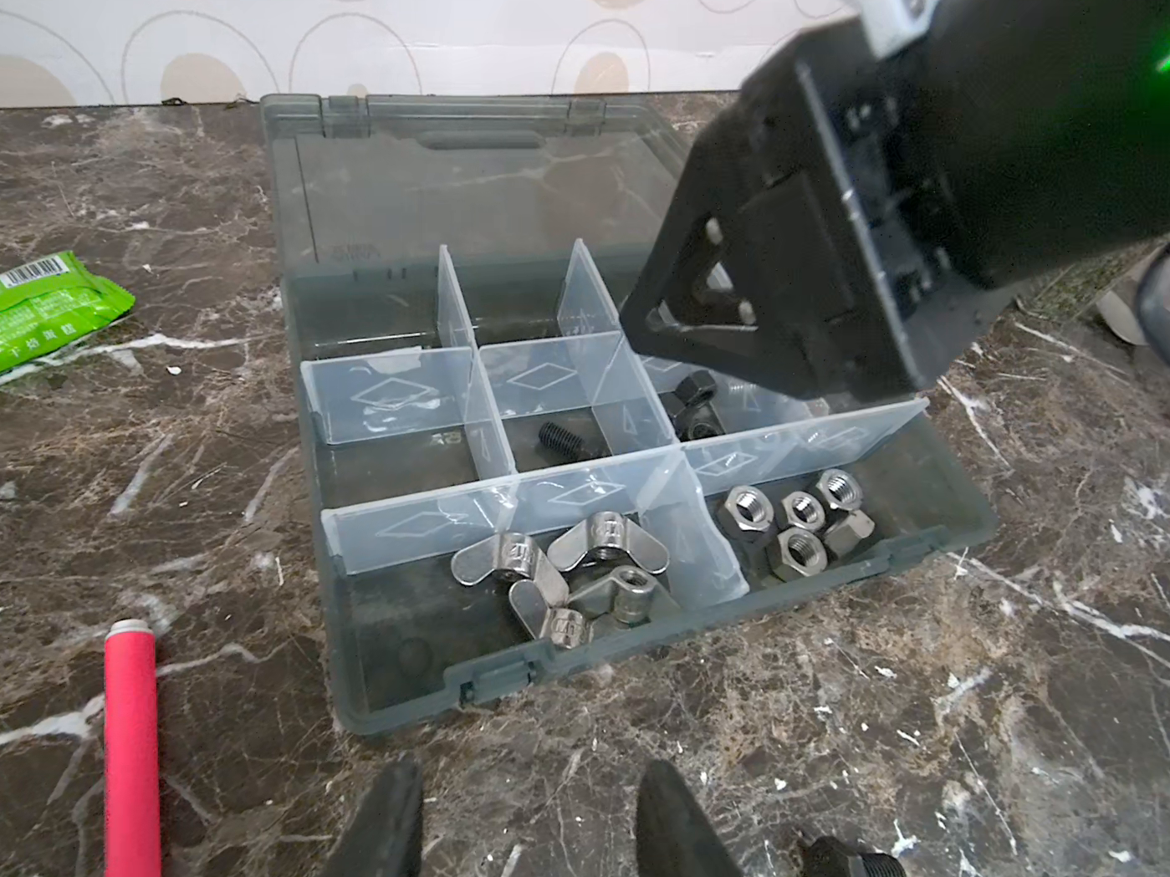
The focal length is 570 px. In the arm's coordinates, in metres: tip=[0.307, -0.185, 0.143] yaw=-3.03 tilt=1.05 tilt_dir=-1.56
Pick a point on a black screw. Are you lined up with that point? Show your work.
Black screw: pixel (559, 439)
Where the gripper would land, going straight down: (459, 837)
Gap right in the image ≈ 0.041 m
Gap up in the image ≈ 0.165 m
Image right, in the arm's axes = (cos(yaw), sin(yaw)) = (cos(-3.03), sin(-3.03)) = (-0.994, -0.111)
Image up, in the arm's axes = (-sin(yaw), cos(yaw)) = (0.111, -0.994)
Move = gap right × image right + gap up × image up = 0.041 × (-0.994, -0.111) + 0.165 × (0.111, -0.994) = (-0.022, -0.169) m
Goal = tip + move = (0.307, -0.185) + (-0.022, -0.169) = (0.285, -0.354) m
Length of the move = √((-0.022)² + (-0.169)²) = 0.170 m
Lined up (within 0.02 m)? 0.170 ≥ 0.02, so no
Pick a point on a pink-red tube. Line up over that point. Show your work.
Pink-red tube: pixel (130, 645)
Where the gripper would land, going straight down: (459, 837)
Gap right in the image ≈ -0.125 m
Gap up in the image ≈ 0.057 m
Image right, in the arm's axes = (cos(yaw), sin(yaw)) = (cos(-3.03), sin(-3.03)) = (-0.994, -0.111)
Image up, in the arm's axes = (-sin(yaw), cos(yaw)) = (0.111, -0.994)
Move = gap right × image right + gap up × image up = -0.125 × (-0.994, -0.111) + 0.057 × (0.111, -0.994) = (0.131, -0.043) m
Goal = tip + move = (0.307, -0.185) + (0.131, -0.043) = (0.438, -0.228) m
Length of the move = √(0.131² + (-0.043)²) = 0.138 m
Lined up already (within 0.02 m)? 0.138 ≥ 0.02, so no
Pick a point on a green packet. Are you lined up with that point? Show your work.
Green packet: pixel (46, 303)
Where the gripper would land, going straight down: (459, 837)
Gap right in the image ≈ -0.209 m
Gap up in the image ≈ 0.203 m
Image right, in the arm's axes = (cos(yaw), sin(yaw)) = (cos(-3.03), sin(-3.03)) = (-0.994, -0.111)
Image up, in the arm's axes = (-sin(yaw), cos(yaw)) = (0.111, -0.994)
Move = gap right × image right + gap up × image up = -0.209 × (-0.994, -0.111) + 0.203 × (0.111, -0.994) = (0.230, -0.179) m
Goal = tip + move = (0.307, -0.185) + (0.230, -0.179) = (0.537, -0.364) m
Length of the move = √(0.230² + (-0.179)²) = 0.291 m
Lined up (within 0.02 m)? 0.291 ≥ 0.02, so no
